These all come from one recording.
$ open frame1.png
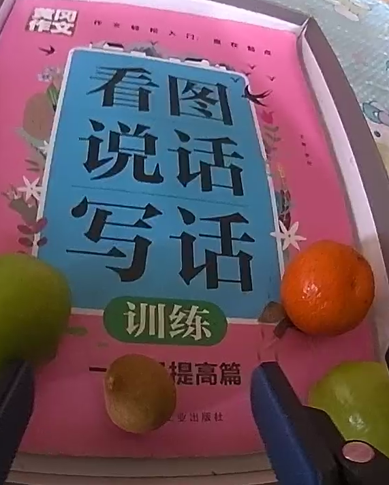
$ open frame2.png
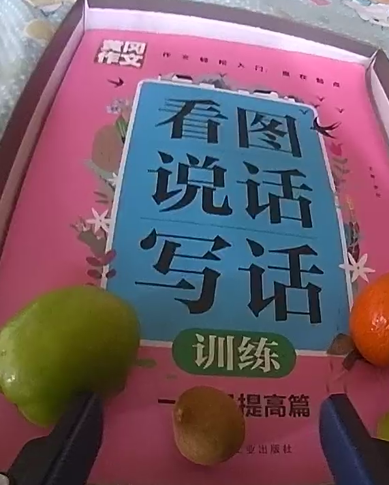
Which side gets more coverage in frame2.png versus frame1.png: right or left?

left

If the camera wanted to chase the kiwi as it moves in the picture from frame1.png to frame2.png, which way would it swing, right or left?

right

